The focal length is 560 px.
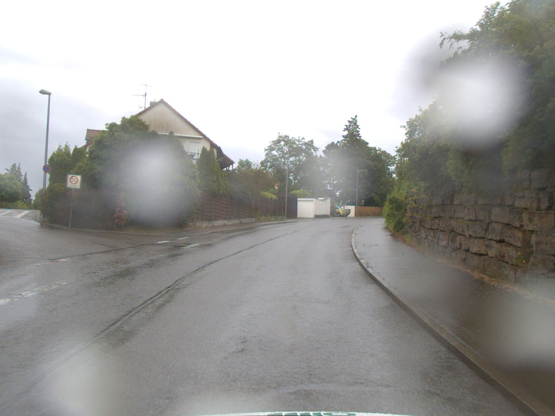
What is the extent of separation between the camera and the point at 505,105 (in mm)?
9039

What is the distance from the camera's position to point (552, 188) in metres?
9.95

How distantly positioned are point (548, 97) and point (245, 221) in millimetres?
37334

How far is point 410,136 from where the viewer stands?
17237mm

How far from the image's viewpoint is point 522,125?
9277 millimetres

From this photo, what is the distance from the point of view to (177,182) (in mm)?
26966

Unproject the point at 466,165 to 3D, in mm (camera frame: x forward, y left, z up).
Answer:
(12436, -4219, 896)

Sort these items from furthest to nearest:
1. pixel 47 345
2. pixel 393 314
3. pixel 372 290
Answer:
pixel 372 290 → pixel 393 314 → pixel 47 345

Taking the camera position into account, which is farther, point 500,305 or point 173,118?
point 173,118

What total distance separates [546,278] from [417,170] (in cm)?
800

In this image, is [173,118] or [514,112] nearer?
[514,112]

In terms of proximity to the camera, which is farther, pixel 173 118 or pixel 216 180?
pixel 173 118

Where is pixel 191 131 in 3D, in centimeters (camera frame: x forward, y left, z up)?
(4083, 625, 528)

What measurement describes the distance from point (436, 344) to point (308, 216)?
229ft

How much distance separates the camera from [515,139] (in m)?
9.56

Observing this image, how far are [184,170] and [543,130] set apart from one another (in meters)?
20.8

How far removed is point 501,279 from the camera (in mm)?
11238

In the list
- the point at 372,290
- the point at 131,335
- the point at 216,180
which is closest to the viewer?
the point at 131,335

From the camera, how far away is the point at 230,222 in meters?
40.5

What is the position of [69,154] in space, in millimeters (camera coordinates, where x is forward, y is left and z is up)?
(35146, 12988, 3206)

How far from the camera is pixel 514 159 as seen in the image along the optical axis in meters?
9.62

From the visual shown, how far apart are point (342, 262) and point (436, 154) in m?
4.03

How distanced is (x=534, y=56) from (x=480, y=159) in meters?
5.32
